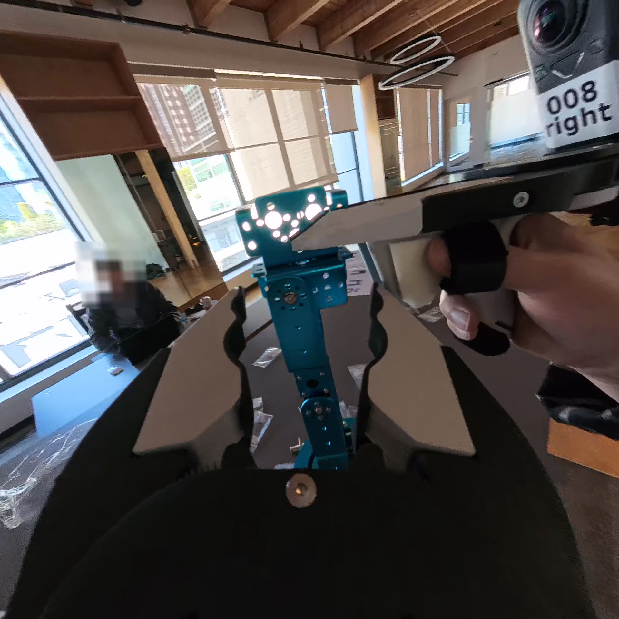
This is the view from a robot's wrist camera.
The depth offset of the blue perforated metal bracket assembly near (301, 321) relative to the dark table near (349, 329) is -0.46 m.
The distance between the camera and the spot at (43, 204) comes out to 2.54 m.
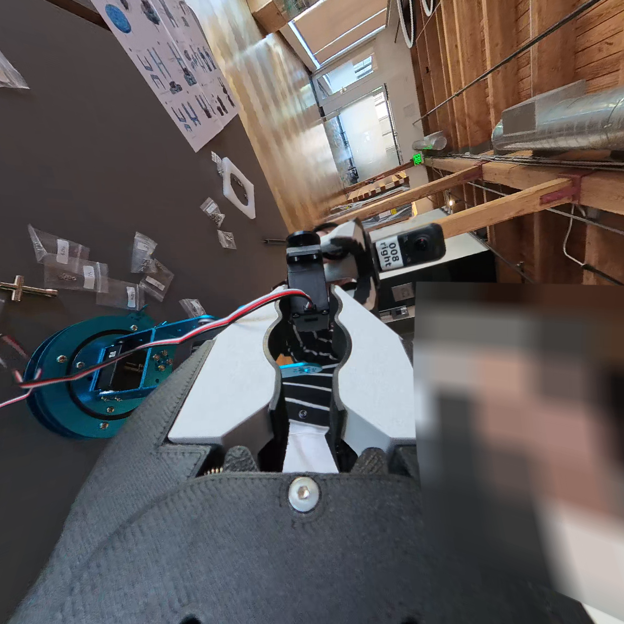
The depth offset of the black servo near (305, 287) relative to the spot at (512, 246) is -4.53 m.
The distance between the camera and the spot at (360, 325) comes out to 0.10 m.
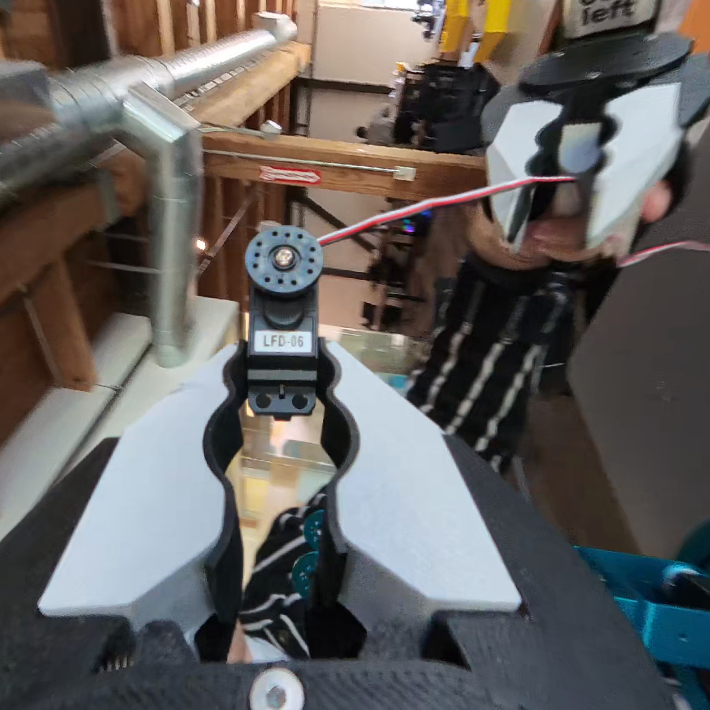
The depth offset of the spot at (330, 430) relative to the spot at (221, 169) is -3.38 m.
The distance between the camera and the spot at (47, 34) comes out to 2.71 m.
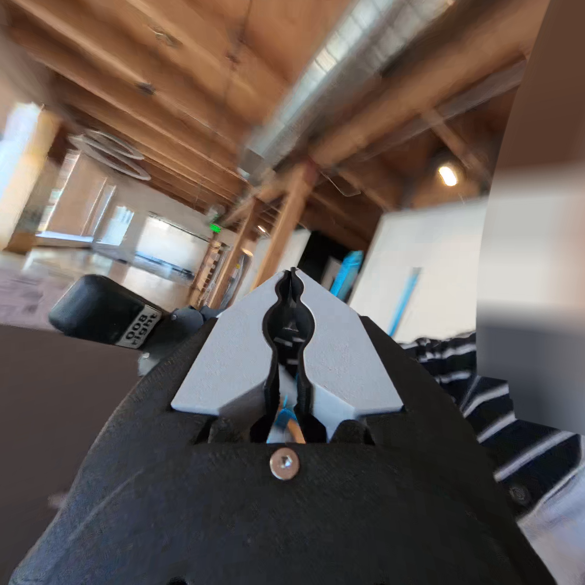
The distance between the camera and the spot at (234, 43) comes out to 2.40 m.
